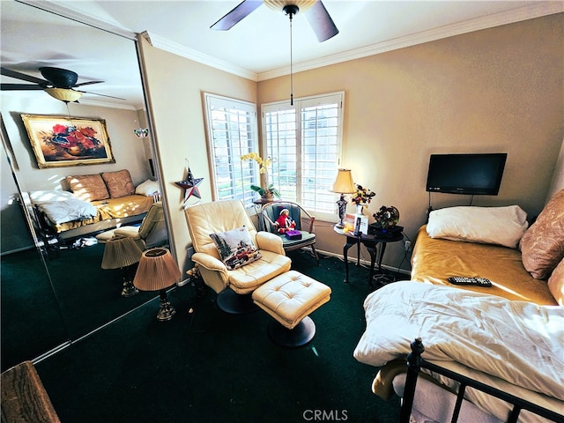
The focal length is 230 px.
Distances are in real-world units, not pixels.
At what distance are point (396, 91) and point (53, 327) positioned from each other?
3.81 meters

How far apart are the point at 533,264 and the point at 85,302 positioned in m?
3.44

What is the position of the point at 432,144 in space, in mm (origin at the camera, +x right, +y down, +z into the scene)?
(1575, -697, 2359)

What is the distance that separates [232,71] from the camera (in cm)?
289

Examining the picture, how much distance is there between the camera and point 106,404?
1392 mm

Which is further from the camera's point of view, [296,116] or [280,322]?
[296,116]

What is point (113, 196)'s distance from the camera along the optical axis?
203 cm

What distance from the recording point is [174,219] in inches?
96.3

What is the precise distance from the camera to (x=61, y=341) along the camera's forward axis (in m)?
1.81

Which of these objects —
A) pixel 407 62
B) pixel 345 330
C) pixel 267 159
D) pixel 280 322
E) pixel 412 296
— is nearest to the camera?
pixel 412 296

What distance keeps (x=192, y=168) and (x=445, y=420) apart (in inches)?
106

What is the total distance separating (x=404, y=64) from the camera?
2.33 m

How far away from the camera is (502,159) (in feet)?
6.57

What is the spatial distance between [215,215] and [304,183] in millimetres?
1345

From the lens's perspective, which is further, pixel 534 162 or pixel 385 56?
pixel 385 56

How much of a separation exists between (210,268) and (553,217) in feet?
8.15

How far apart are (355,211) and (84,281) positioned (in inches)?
115

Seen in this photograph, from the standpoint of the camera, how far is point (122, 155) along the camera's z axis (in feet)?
6.64

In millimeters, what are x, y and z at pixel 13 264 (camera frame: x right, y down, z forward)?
(-1823, 362, 1529)

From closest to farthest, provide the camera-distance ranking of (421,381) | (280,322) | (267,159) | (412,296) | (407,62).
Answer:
(421,381) < (412,296) < (280,322) < (407,62) < (267,159)

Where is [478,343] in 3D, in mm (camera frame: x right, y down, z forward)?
(726, 488, 834)

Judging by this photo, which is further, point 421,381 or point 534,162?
point 534,162

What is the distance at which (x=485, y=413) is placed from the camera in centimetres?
80
